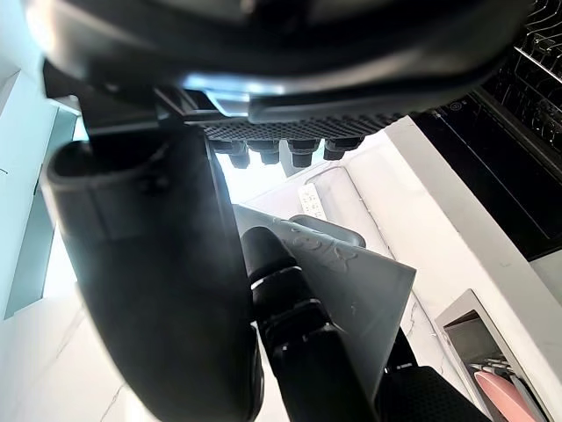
depth order the spot at pixel (474, 272) vs the spot at pixel (441, 37) - farther ... The spot at pixel (474, 272)
camera depth of the spot at pixel (102, 186) ... 46 millimetres
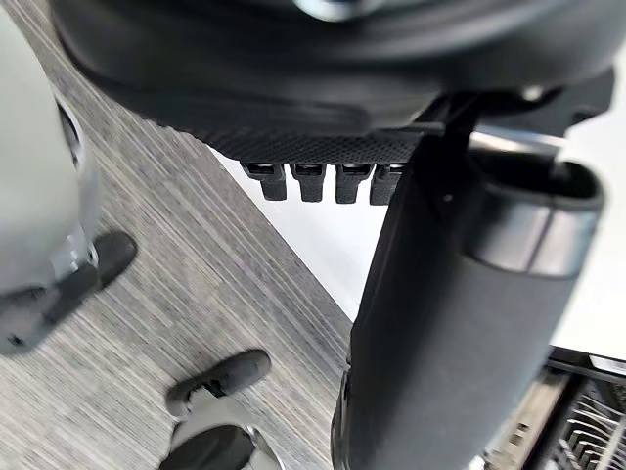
depth order the spot at pixel (297, 324) vs the spot at pixel (165, 311) - farther ... The spot at pixel (297, 324)
camera depth of the spot at pixel (130, 321) ... 514 millimetres
